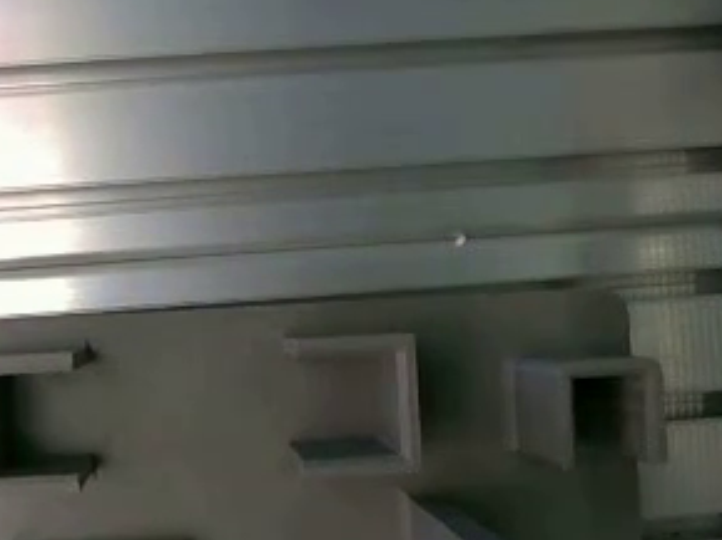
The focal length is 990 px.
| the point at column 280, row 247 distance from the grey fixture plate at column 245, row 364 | 1.5 in. |
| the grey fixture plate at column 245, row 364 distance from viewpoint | 12.0 in. |
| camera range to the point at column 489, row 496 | 12.5 in. |
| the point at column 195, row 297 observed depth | 12.1 in. |
